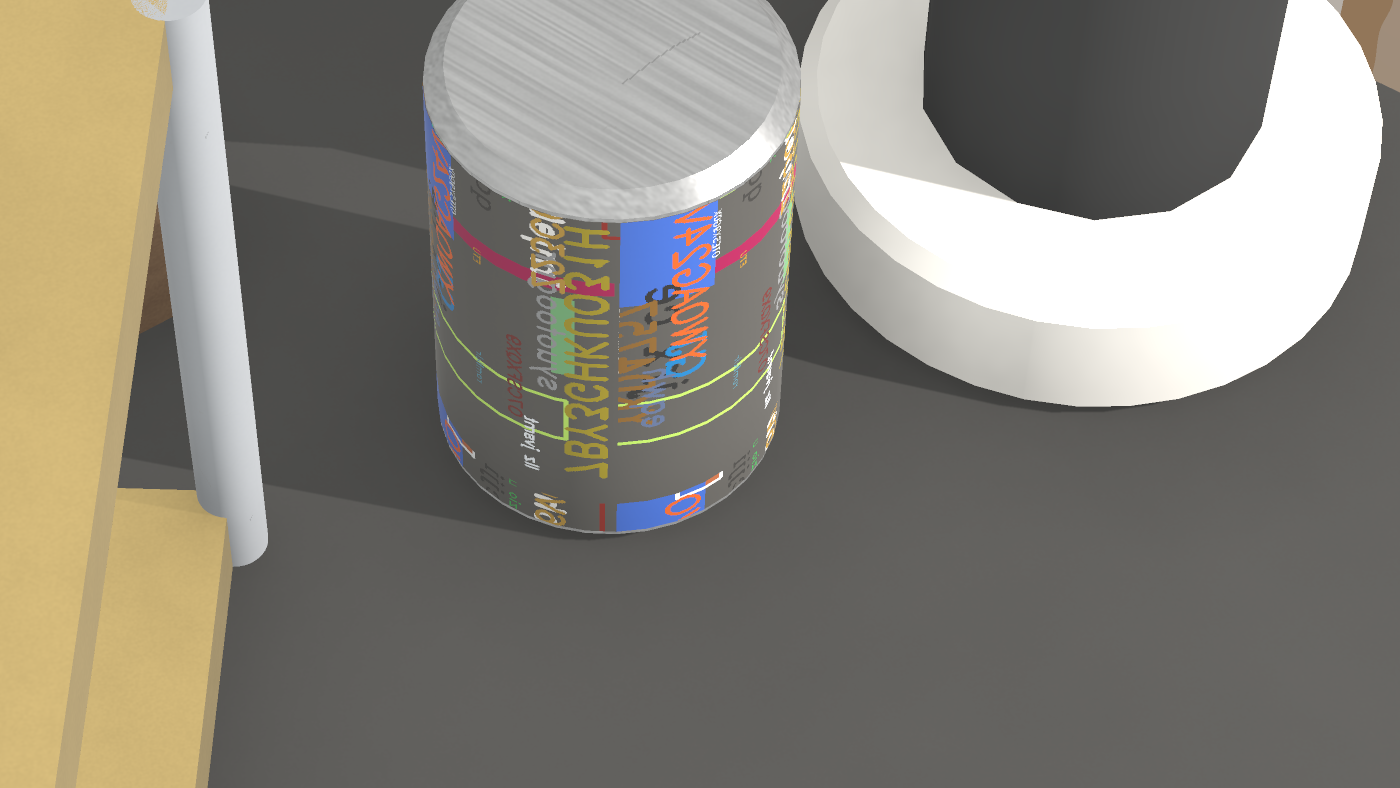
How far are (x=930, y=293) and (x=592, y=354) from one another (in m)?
0.094

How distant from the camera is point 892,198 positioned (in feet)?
2.684

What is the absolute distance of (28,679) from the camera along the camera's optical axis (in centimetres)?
58.1

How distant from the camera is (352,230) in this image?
855mm

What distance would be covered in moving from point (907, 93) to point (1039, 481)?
0.301 feet

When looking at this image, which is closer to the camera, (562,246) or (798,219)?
(562,246)

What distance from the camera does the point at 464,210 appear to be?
737mm

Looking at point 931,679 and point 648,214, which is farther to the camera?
point 931,679

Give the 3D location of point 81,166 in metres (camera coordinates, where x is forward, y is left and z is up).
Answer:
(0.645, 0.105, 0.039)

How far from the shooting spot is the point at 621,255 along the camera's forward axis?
2.387ft

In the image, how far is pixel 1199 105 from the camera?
794mm

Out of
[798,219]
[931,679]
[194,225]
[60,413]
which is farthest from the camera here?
[798,219]

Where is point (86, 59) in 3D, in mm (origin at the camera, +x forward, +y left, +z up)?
(660, 107, 58)

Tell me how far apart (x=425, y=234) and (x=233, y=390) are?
113 mm

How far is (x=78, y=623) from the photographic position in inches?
23.13

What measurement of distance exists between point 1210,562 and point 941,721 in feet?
0.235

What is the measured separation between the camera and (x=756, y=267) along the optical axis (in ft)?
2.468
